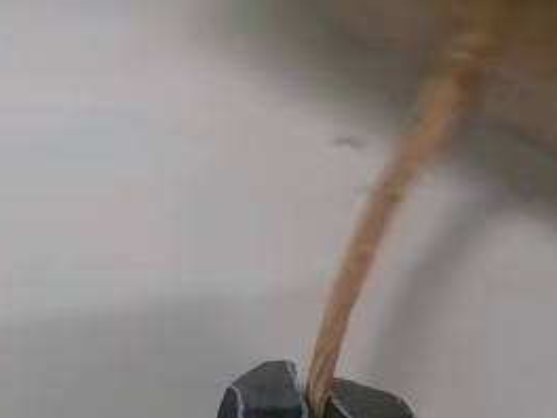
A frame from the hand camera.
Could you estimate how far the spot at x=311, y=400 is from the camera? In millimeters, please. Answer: 85 mm
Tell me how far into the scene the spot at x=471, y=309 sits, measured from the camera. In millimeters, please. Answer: 117 mm
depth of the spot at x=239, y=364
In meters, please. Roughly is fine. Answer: 0.11 m
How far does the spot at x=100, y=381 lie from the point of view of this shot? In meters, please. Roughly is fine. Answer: 0.10 m
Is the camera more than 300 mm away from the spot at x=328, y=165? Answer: no
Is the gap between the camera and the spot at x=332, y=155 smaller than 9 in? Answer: yes
